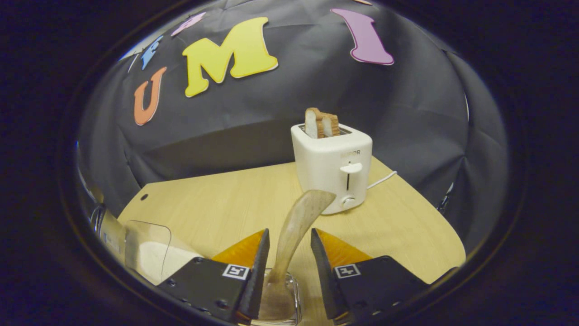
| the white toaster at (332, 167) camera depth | 22.7 centimeters |
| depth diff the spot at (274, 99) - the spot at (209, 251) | 15.7 centimeters |
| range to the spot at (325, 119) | 27.2 centimeters |
